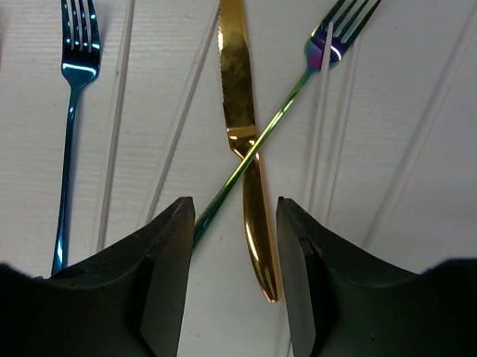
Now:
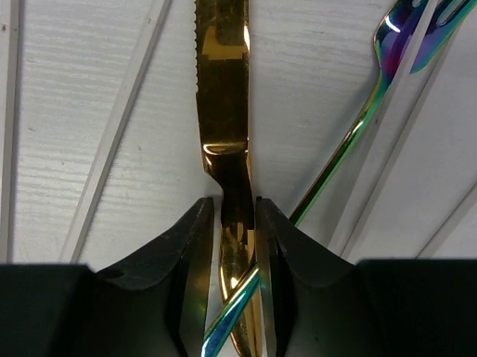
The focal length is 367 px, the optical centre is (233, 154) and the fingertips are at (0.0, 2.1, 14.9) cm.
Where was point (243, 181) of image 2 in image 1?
[254, 155]
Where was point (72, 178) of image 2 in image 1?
[148, 165]
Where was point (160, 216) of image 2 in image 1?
[203, 188]
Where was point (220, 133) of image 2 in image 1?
[238, 123]
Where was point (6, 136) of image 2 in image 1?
[111, 138]
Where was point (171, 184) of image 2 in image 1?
[209, 164]
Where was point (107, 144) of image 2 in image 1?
[169, 140]
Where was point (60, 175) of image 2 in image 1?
[141, 163]
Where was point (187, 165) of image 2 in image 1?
[219, 150]
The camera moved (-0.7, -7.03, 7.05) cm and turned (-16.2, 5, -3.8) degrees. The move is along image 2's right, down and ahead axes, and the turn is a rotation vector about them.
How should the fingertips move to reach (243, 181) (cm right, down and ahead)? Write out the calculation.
Same point in image 1: (254, 155)
Lens distortion: small
Corrected for the turn = (254, 155) rotated by (16.2, -5, 3.8) degrees = (225, 49)
Disparity in y = 49 - 181 = -132 px
Pixels from centre = 49 - 154 = -105 px
Depth = (focal length * move down - pixels from centre * move ahead) / disparity = (367 * (-7.03) - (-105) * 7.05) / (-132) = (-2580.01 - (-740.25)) / (-132) = -1839.76 / (-132) = 13.9 cm
Right of the camera = (x - centre x) * depth / focal length = (243 - 233) * 13.9 / 367 = 0.4 cm
Down from the camera = (y - centre y) * depth / focal length = (181 - 154) * 13.9 / 367 = 1.0 cm
Offset = (right, down, depth) - fingertips = (0.4, 1.0, 13.9) - (0.0, 2.1, 14.9) = (0.4, -1.1, -1.0) cm
Between the fingers? maybe
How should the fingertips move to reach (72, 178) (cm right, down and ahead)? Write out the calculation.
Same point in image 1: (148, 165)
Lens distortion: small
Corrected for the turn = (148, 165) rotated by (16.2, -5, 3.8) degrees = (113, 51)
Disparity in y = 51 - 178 = -127 px
Pixels from centre = 51 - 154 = -103 px
Depth = (focal length * move down - pixels from centre * move ahead) / disparity = (367 * (-7.03) - (-103) * 7.05) / (-127) = (-2580.01 - (-726.15)) / (-127) = -1853.86 / (-127) = 14.6 cm
Right of the camera = (x - centre x) * depth / focal length = (72 - 233) * 14.6 / 367 = -6.4 cm
Down from the camera = (y - centre y) * depth / focal length = (178 - 154) * 14.6 / 367 = 1.0 cm
Offset = (right, down, depth) - fingertips = (-6.4, 1.0, 14.6) - (0.0, 2.1, 14.9) = (-6.4, -1.1, -0.3) cm
Between the fingers? no
